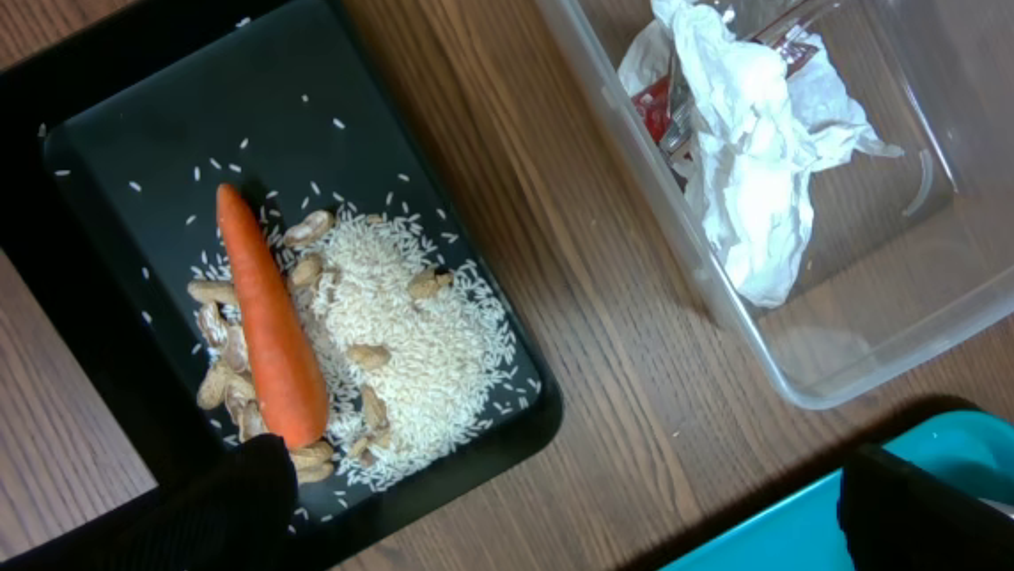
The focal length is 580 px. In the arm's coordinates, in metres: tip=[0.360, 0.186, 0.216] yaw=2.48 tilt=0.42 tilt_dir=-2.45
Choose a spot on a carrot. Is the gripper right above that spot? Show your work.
Carrot: at (289, 383)
Going straight down, the gripper lands at: (529, 308)
Error right in the picture ≈ -0.118 m
Error up in the picture ≈ -0.035 m
Picture right, in the arm's axes = (cos(yaw), sin(yaw)) = (cos(2.48), sin(2.48)) = (-0.789, 0.614)
Picture up, in the arm's axes = (-sin(yaw), cos(yaw)) = (-0.614, -0.789)
Move = error right · picture right + error up · picture up = -0.118 · (-0.789, 0.614) + (-0.035) · (-0.614, -0.789) = (0.115, -0.045) m
Goal = tip + move = (0.360, 0.186) + (0.115, -0.045) = (0.475, 0.141) m
Length of the move = √(0.115² + (-0.045)²) = 0.123 m
Lined up (within 0.02 m)? 0.123 ≥ 0.02, so no
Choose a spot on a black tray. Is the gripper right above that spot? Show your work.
Black tray: at (139, 101)
Going straight down, the gripper lands at: (529, 308)
Error right in the picture ≈ -0.200 m
Error up in the picture ≈ 0.105 m
Picture right, in the arm's axes = (cos(yaw), sin(yaw)) = (cos(2.48), sin(2.48)) = (-0.789, 0.614)
Picture up, in the arm's axes = (-sin(yaw), cos(yaw)) = (-0.614, -0.789)
Move = error right · picture right + error up · picture up = -0.200 · (-0.789, 0.614) + 0.105 · (-0.614, -0.789) = (0.093, -0.206) m
Goal = tip + move = (0.360, 0.186) + (0.093, -0.206) = (0.453, -0.020) m
Length of the move = √(0.093² + (-0.206)²) = 0.226 m
Lined up (within 0.02 m)? 0.226 ≥ 0.02, so no
